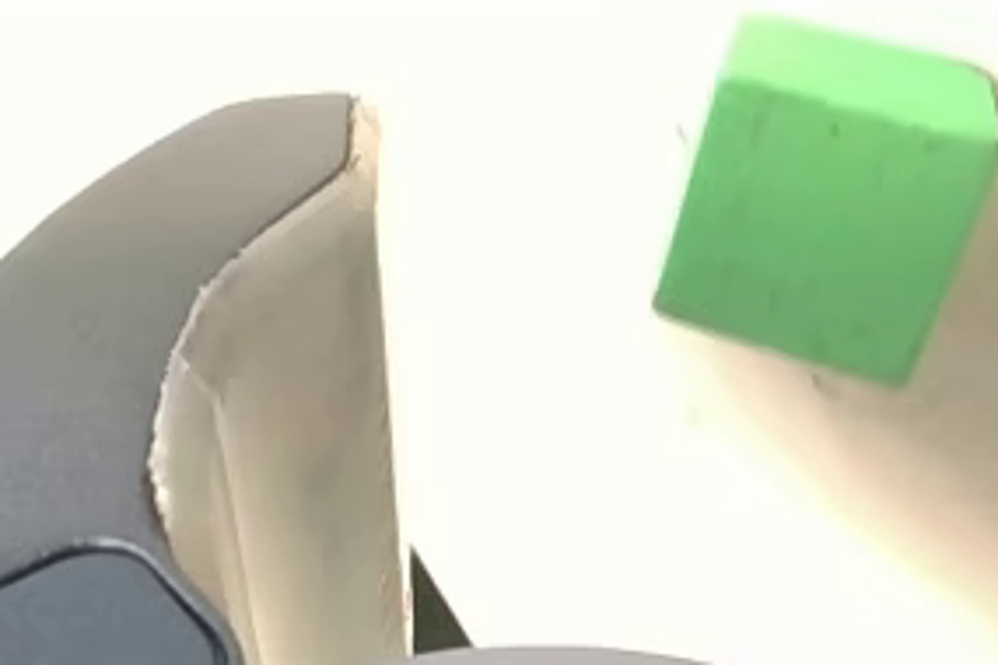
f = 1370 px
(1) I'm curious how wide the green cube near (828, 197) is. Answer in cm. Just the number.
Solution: 4.0
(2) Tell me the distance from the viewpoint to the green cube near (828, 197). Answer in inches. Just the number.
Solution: 7.6
